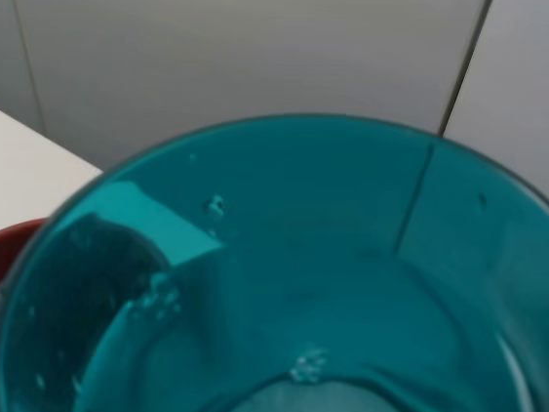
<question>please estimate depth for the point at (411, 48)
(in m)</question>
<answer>0.361 m.</answer>
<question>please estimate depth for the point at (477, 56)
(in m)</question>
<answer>0.343 m.</answer>
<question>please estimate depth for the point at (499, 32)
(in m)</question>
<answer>0.330 m.</answer>
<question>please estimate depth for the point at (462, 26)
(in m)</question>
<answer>0.338 m.</answer>
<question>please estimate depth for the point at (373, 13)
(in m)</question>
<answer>0.361 m.</answer>
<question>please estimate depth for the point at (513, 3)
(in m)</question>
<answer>0.318 m.</answer>
